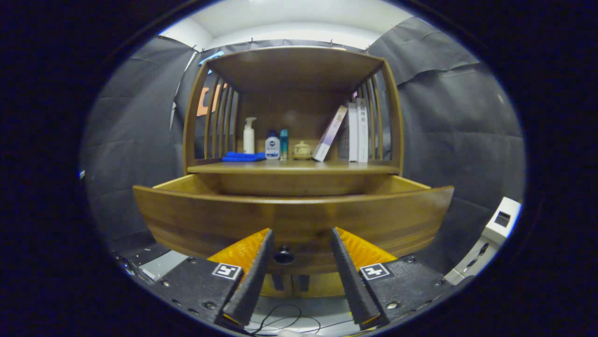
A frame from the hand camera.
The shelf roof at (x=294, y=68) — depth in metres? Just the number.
0.405

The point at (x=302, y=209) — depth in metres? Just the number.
0.145

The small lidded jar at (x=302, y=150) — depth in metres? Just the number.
0.587

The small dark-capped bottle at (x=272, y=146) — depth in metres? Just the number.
0.620

